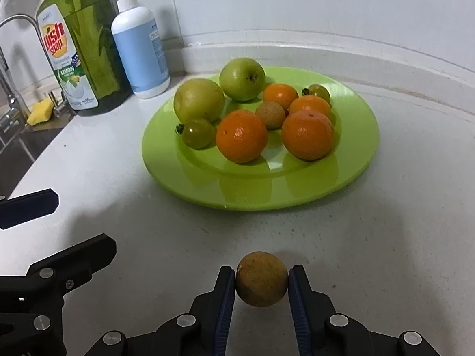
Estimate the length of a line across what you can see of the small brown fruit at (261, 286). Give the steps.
Physical size ≈ 2.7 cm
Edge pixels: (261, 251), (261, 307)
Size in pixels = 307 − 251 = 56 px
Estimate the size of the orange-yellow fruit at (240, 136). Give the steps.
Physical size ≈ 4.0 cm
Edge pixels: (227, 159), (255, 114)
Size in pixels = √((255 − 227)² + (159 − 114)²) = 53 px
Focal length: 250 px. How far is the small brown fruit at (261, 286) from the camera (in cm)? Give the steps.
Distance = focal length × physical size ÷ size in pixels = 250 × 2.7 ÷ 56 = 12.1 cm
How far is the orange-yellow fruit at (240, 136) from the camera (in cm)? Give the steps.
Distance = focal length × physical size ÷ size in pixels = 250 × 4.0 ÷ 53 = 18.9 cm
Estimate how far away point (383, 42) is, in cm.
24.7
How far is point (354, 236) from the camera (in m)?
0.162
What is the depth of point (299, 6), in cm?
24.2
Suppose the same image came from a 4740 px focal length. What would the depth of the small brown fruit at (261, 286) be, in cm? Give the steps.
Distance = focal length × physical size ÷ size in pixels = 4740 × 2.7 ÷ 56 = 228.5 cm
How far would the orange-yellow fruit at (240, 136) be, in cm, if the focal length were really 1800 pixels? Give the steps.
Distance = focal length × physical size ÷ size in pixels = 1800 × 4.0 ÷ 53 = 135.8 cm
